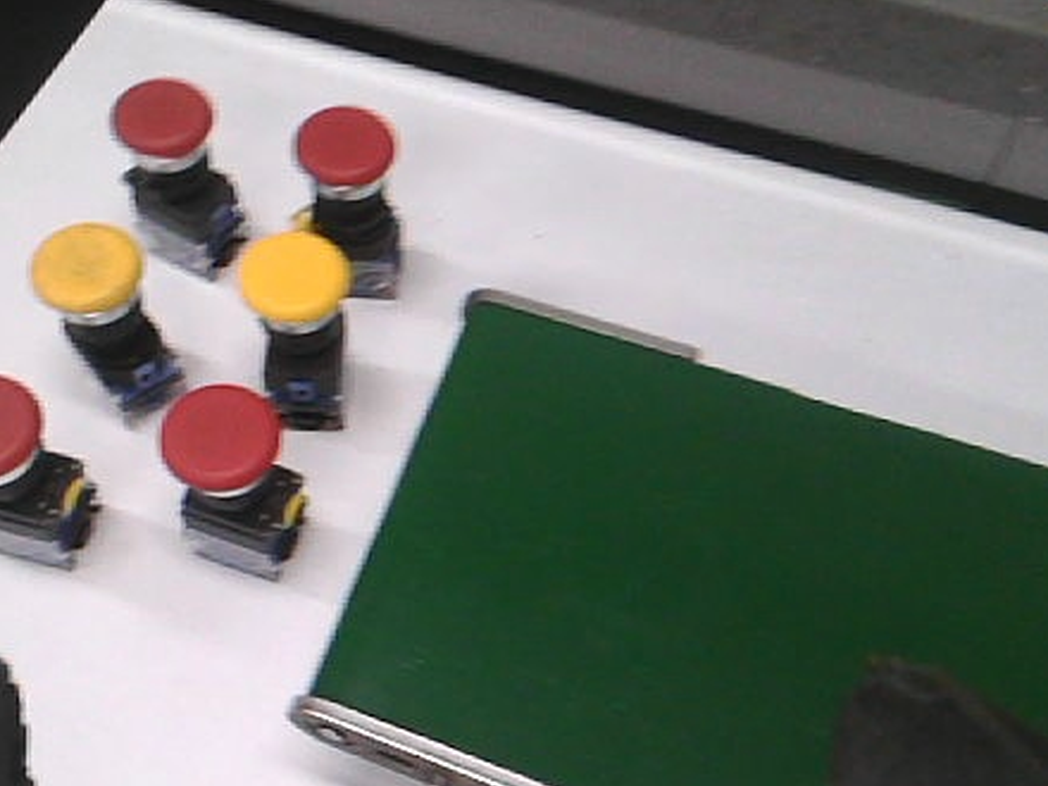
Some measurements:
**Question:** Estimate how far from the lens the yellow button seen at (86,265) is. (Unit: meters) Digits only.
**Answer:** 0.393

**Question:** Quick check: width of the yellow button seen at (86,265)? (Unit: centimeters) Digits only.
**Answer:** 3.6

